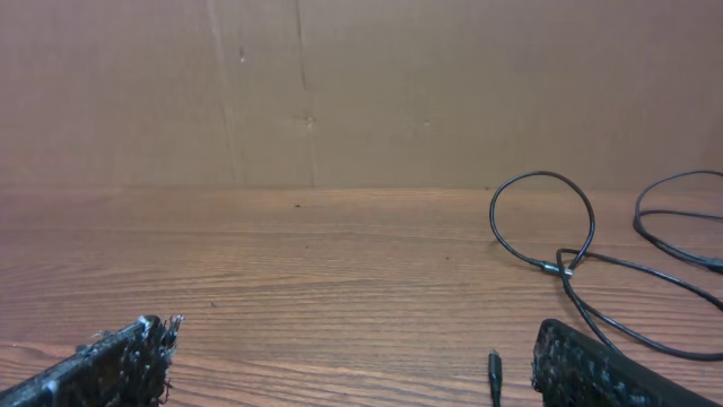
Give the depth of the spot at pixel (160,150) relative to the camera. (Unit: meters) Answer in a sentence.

The spot at pixel (160,150) is at a depth of 0.671 meters.

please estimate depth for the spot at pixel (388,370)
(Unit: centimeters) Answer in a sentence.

The spot at pixel (388,370) is at a depth of 30.1 centimeters.

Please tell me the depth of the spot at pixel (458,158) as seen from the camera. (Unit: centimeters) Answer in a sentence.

Along the camera's viewing axis, the spot at pixel (458,158) is 60.3 centimeters out.

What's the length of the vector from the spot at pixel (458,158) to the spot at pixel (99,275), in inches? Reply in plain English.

Straight-line distance, the spot at pixel (458,158) to the spot at pixel (99,275): 20.9 inches.

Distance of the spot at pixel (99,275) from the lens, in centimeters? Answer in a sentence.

The camera sees the spot at pixel (99,275) at a depth of 44.5 centimeters.

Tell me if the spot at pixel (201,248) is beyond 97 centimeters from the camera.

No

